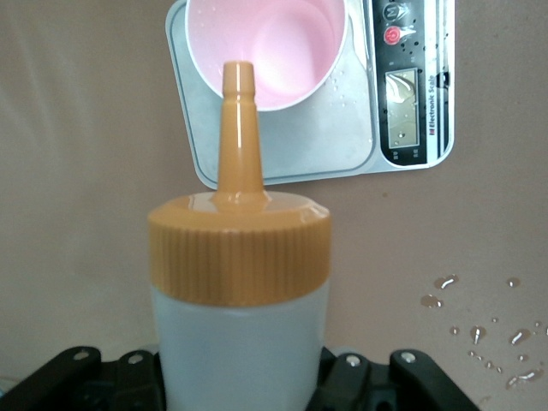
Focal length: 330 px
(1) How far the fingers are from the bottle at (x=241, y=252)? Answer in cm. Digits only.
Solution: 9.4
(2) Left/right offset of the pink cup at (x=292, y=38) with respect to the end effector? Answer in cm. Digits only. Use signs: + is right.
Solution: 2.3
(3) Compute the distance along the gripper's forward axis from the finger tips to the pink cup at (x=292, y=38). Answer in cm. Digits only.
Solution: 7.8
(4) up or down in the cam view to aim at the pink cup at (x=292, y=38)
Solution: up
